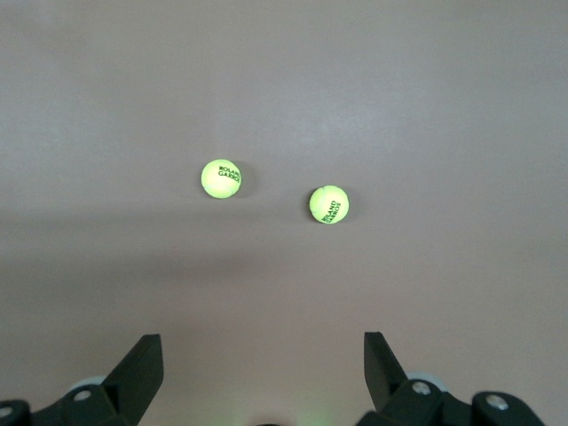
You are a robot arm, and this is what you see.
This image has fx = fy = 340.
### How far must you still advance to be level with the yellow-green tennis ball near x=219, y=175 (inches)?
The yellow-green tennis ball near x=219, y=175: 17 in.

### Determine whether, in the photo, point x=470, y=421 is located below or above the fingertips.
In the photo, point x=470, y=421 is below the fingertips.

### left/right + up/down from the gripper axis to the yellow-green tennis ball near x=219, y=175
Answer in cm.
It's 10 cm left and 8 cm up in the gripper's frame.

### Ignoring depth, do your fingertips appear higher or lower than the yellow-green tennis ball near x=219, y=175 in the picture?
In the picture, the fingertips appear lower than the yellow-green tennis ball near x=219, y=175.

